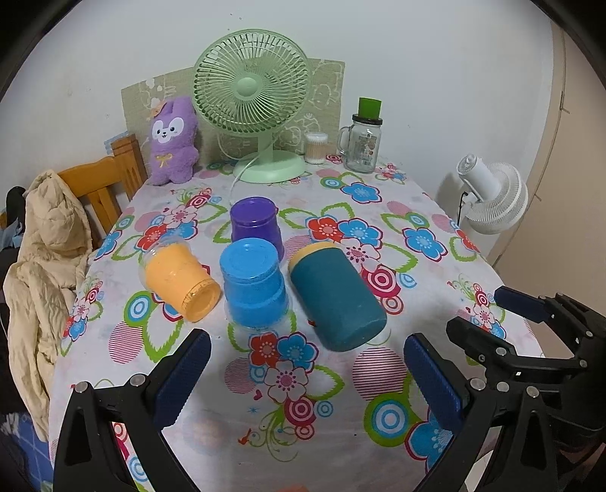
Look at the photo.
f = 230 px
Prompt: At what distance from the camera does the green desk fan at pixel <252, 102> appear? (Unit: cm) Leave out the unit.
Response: 31.5

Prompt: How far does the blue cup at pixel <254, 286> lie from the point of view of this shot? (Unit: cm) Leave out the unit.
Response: 19.3

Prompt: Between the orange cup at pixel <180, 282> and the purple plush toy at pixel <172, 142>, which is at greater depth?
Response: purple plush toy

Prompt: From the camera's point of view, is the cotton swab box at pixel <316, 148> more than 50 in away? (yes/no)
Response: no

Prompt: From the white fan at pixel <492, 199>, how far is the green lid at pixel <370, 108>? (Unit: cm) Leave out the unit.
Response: 51.2

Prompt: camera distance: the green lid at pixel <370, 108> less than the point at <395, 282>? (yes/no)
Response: no

